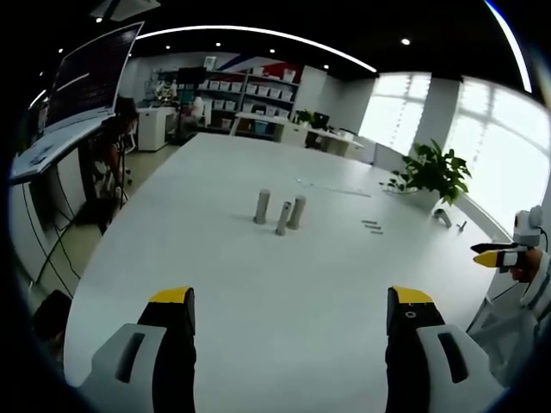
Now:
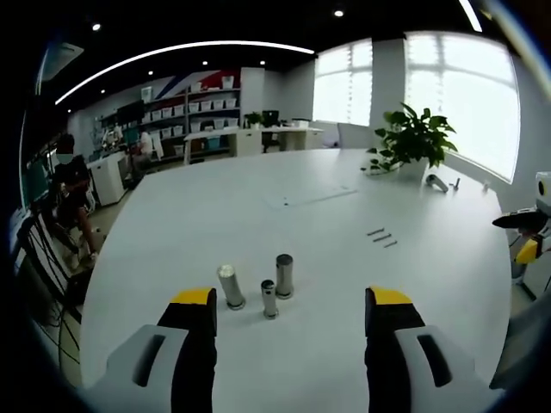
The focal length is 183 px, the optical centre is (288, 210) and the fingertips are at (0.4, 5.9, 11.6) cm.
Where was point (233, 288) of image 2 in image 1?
[265, 205]
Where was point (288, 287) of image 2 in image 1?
[296, 224]
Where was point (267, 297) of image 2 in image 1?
[284, 211]
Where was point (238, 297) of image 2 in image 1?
[264, 215]
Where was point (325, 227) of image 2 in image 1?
[334, 206]
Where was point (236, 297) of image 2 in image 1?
[262, 214]
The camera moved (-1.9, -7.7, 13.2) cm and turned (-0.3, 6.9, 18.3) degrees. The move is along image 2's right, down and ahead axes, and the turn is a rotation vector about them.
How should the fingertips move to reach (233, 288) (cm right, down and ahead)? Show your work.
Same point in image 1: (265, 205)
Lens distortion: too large to triangulate
Depth: about 18.5 cm
Right of the camera: about -6.1 cm
Down from the camera: about 8.8 cm
Offset = (right, down, depth) - fingertips = (-6.1, 8.8, 18.5) - (0.4, 5.9, 11.6) = (-6.5, 2.9, 6.9) cm
Between the fingers? no
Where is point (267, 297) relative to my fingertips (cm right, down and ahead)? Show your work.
Same point in image 1: (284, 211)
Lens distortion: too large to triangulate
Depth: about 17.2 cm
Right of the camera: about -2.1 cm
Down from the camera: about 8.9 cm
Offset = (right, down, depth) - fingertips = (-2.1, 8.9, 17.2) - (0.4, 5.9, 11.6) = (-2.5, 3.0, 5.6) cm
Between the fingers? no
